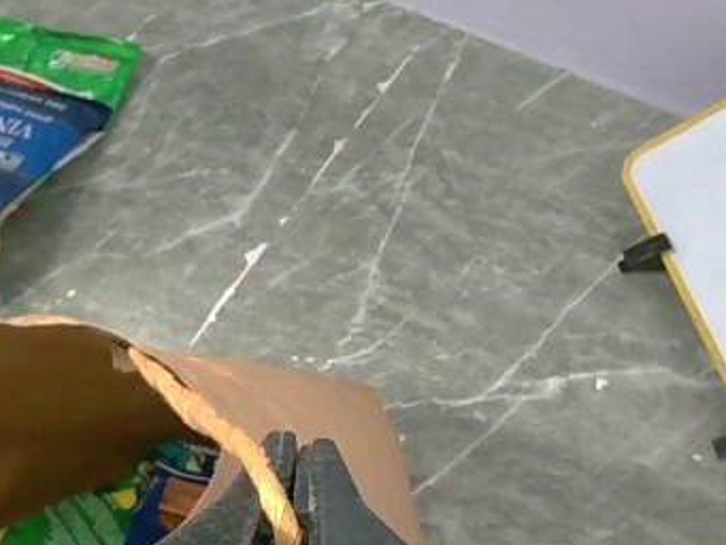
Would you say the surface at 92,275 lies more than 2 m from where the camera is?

nope

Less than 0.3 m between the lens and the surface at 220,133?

nope

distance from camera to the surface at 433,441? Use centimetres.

54.4 cm

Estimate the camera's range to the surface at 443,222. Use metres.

0.638 m

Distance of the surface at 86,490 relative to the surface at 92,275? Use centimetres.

23.2 cm

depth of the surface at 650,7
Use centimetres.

65.2 cm

